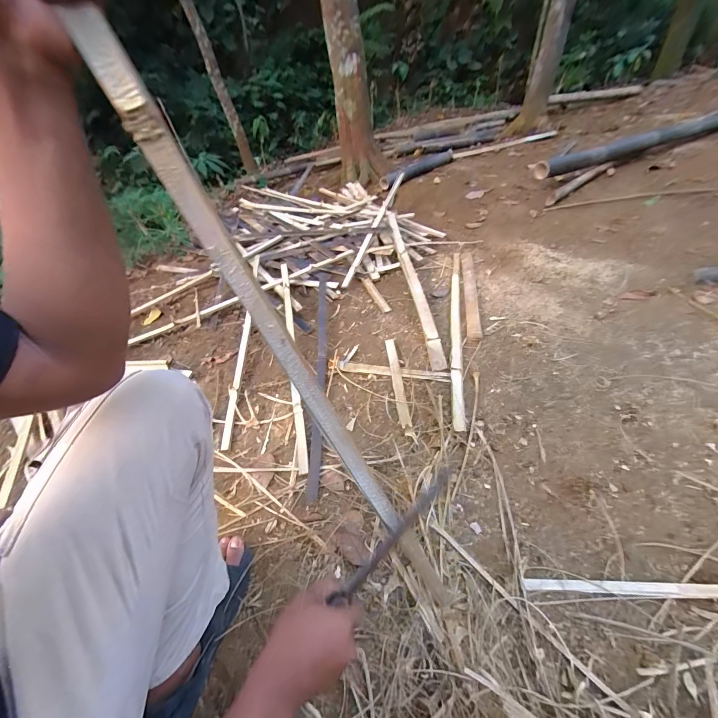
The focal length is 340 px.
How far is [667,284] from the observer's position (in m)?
1.094

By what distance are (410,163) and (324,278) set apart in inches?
67.39

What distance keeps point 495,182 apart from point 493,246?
841 millimetres

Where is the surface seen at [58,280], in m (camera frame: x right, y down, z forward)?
(-0.241, -0.063, 0.270)

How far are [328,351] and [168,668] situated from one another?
2.488 ft

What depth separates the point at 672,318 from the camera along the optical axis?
971 mm

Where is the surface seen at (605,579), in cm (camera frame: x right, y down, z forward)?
(40.6, 36.3, 55.5)

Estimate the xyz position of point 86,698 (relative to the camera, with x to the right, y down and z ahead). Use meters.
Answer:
(-0.225, 0.280, 0.278)

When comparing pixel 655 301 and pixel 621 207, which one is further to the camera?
pixel 621 207

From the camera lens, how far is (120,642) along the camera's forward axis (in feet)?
1.017

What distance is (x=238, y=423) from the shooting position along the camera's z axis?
85.5cm

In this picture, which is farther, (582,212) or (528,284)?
(582,212)

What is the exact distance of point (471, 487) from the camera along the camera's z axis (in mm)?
689

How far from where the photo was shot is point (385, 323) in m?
1.121

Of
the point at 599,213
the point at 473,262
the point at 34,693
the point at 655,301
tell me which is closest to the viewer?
the point at 34,693

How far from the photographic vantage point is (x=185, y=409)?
383 millimetres

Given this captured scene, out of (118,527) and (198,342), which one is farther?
(198,342)

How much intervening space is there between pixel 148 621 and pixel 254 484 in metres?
0.372

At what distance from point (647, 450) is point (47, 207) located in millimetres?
1006

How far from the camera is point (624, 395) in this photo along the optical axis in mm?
814

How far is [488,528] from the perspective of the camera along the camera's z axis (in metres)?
0.629

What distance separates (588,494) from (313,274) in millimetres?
1112

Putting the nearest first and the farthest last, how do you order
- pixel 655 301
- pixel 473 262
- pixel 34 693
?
1. pixel 34 693
2. pixel 655 301
3. pixel 473 262
